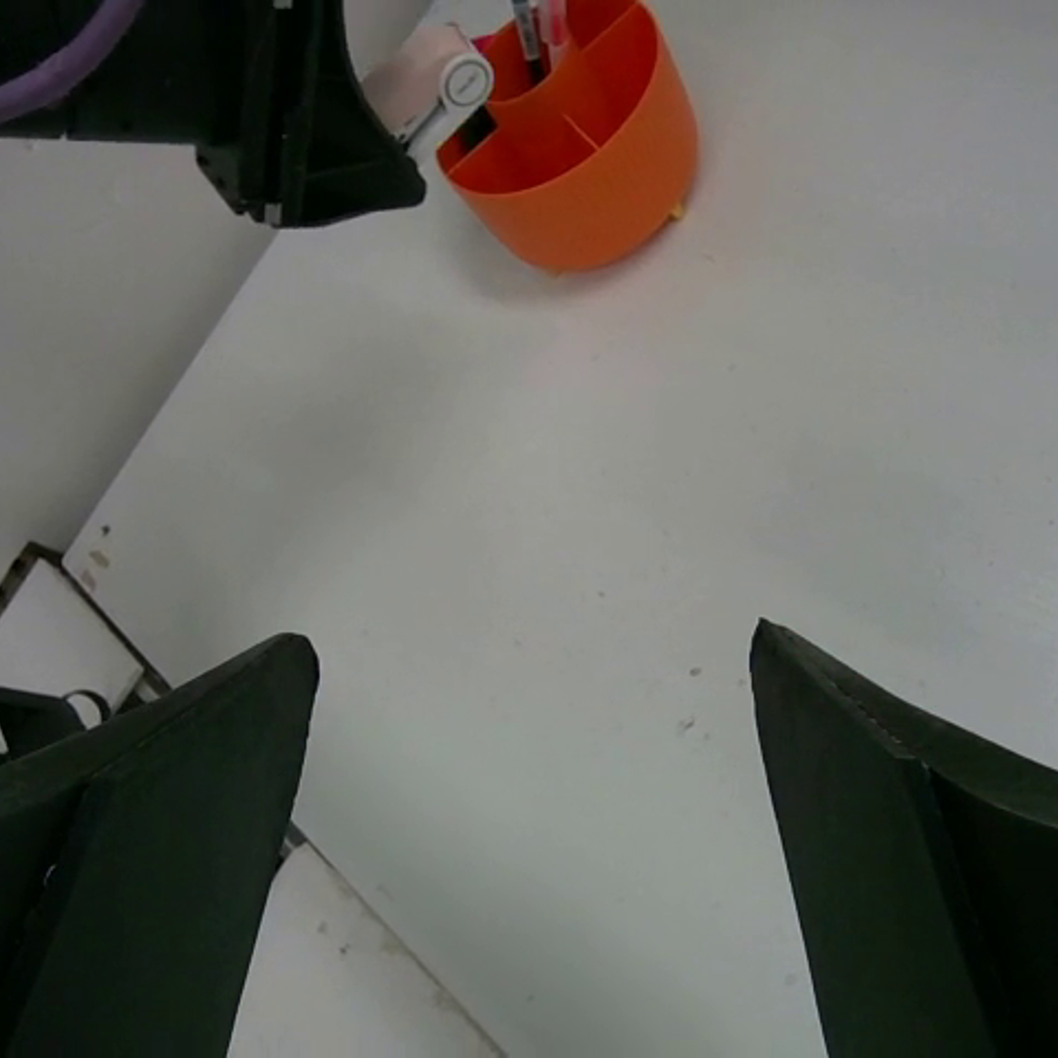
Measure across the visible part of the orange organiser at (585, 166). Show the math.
Actual span ≈ 14.3 cm
Edges: (456, 187), (684, 91)
Span in the image = √((684 - 456)² + (187 - 91)²) = 247 px
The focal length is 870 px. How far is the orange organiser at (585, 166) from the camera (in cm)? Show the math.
Distance = focal length · actual span / span in the image = 870 · 14.3 / 247 = 50.4 cm
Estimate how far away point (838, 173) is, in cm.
50.5
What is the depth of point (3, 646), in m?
0.72
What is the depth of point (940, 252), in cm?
45.9
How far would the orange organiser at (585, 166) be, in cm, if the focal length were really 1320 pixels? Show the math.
Distance = focal length · actual span / span in the image = 1320 · 14.3 / 247 = 76.4 cm
